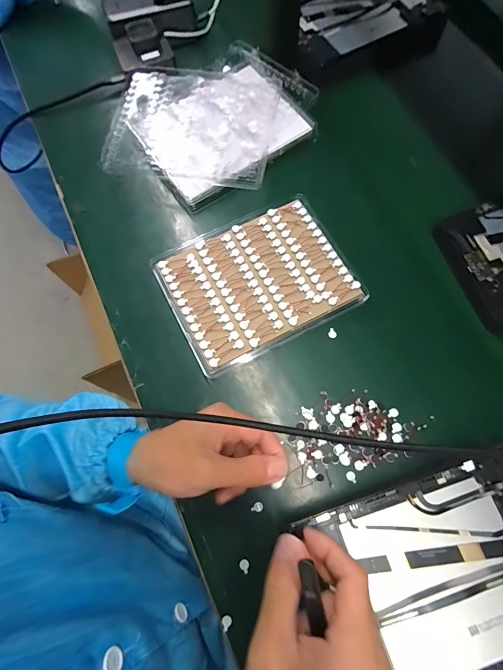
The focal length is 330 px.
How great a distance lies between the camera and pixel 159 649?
27.7 cm

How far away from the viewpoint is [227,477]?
0.23 metres

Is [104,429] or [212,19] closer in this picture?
[104,429]

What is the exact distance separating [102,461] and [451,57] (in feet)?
2.79

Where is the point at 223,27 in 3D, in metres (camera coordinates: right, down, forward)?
(-0.043, -0.480, 0.591)

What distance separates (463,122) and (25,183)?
3.619ft

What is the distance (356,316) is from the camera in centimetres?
39.7

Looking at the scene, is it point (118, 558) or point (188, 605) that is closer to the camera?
point (118, 558)

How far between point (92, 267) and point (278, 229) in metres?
0.24

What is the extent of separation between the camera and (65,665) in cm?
19.7

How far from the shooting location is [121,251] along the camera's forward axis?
44.7 cm

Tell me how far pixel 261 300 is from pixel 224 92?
1.034 ft

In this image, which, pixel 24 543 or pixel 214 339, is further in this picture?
pixel 214 339

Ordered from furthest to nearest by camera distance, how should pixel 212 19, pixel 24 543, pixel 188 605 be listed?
1. pixel 212 19
2. pixel 188 605
3. pixel 24 543

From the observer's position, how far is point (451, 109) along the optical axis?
73.6cm

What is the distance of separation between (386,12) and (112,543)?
2.751ft

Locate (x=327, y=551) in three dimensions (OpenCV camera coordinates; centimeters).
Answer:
(5.0, 14.5, 19.8)

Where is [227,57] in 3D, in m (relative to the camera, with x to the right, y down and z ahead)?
(-0.033, -0.399, 0.541)

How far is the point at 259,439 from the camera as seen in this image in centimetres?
26.1

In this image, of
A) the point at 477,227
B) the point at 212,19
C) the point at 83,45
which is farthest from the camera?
the point at 83,45

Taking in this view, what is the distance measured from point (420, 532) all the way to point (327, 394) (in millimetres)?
156

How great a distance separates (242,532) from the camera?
0.31 meters

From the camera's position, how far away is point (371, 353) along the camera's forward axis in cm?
38.2
